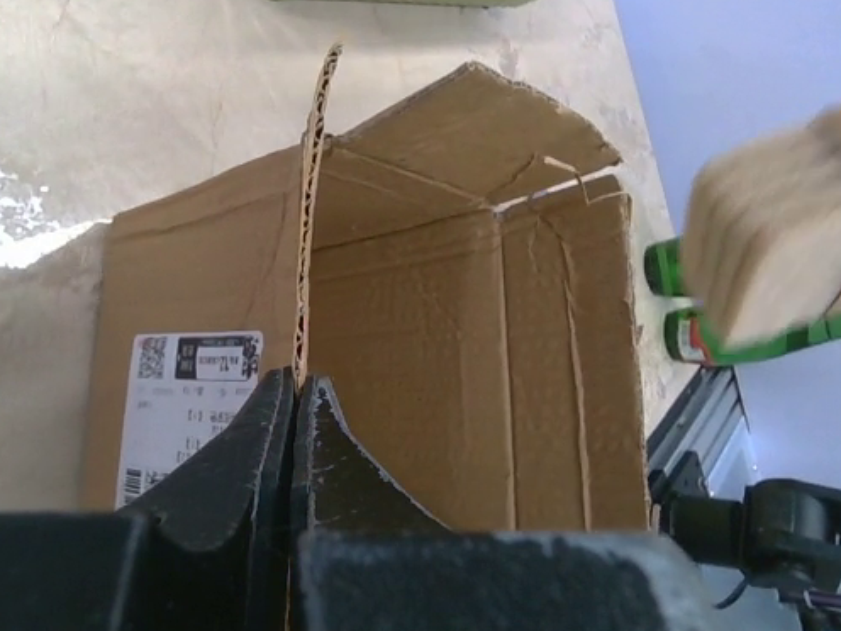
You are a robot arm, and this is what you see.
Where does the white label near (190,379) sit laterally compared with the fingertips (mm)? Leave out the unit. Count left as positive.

36

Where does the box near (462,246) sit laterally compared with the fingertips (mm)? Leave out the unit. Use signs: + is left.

-63

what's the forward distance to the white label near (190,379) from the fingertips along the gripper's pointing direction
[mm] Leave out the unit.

33

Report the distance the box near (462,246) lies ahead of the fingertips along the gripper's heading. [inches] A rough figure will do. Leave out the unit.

5

